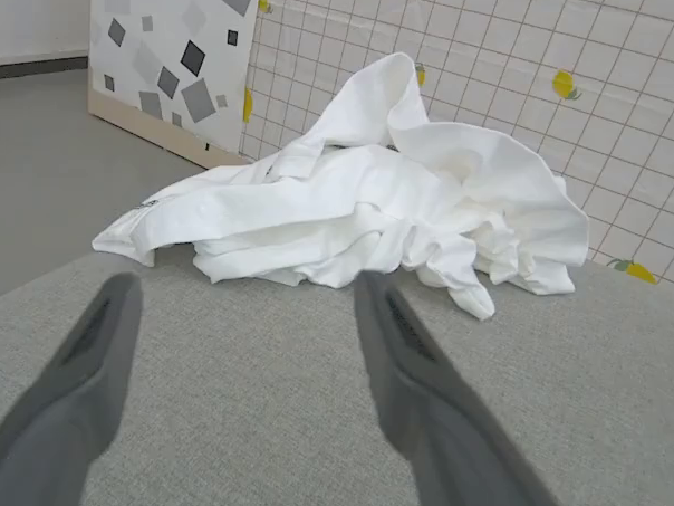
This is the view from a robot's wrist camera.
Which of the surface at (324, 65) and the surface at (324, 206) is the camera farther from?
The surface at (324, 65)
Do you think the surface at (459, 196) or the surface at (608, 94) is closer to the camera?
The surface at (459, 196)
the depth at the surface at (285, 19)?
Approximately 110.5 centimeters
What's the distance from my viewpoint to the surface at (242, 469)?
Approximately 24.1 centimeters
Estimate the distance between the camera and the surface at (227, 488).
Approximately 23.2 centimeters
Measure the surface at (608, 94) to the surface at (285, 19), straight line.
Approximately 59.4 centimeters
